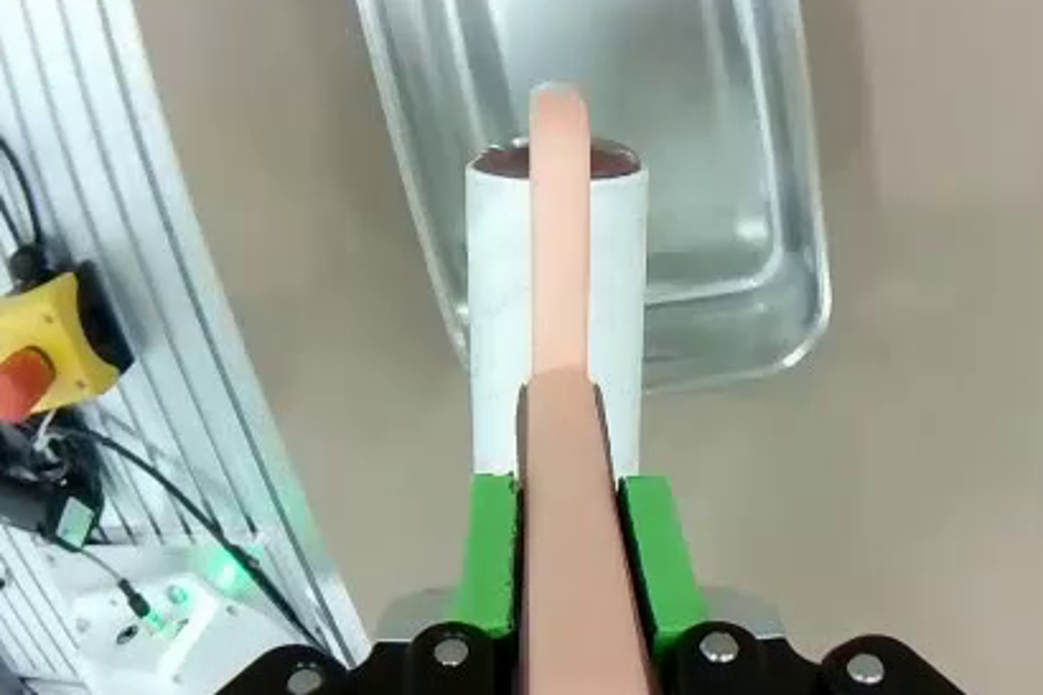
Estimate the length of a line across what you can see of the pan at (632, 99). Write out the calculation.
Real size ≈ 12.8 cm
Edges: (390, 138), (807, 71)
Size in the image = sqrt((807 - 390)^2 + (138 - 71)^2) = 422 px
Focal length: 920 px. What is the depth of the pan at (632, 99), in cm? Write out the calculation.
Depth = focal length * real size / size in the image = 920 * 12.8 / 422 = 27.9 cm
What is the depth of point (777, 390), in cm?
36.8
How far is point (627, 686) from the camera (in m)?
0.104
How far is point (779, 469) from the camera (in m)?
0.385
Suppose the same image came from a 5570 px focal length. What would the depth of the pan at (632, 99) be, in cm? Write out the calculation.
Depth = focal length * real size / size in the image = 5570 * 12.8 / 422 = 168.9 cm
